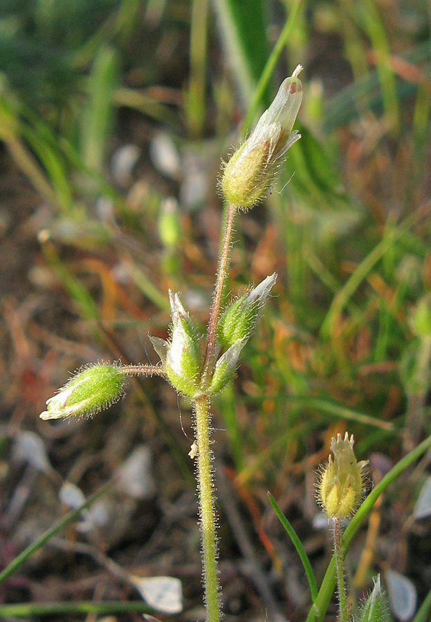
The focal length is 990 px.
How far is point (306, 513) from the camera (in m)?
0.063
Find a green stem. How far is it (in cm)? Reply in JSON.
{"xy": [218, 298], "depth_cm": 4.7}
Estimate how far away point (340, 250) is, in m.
0.077
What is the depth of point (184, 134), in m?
0.091
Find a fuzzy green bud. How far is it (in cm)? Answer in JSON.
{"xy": [263, 148], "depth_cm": 4.7}
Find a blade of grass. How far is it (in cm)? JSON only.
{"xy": [99, 107], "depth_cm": 8.2}
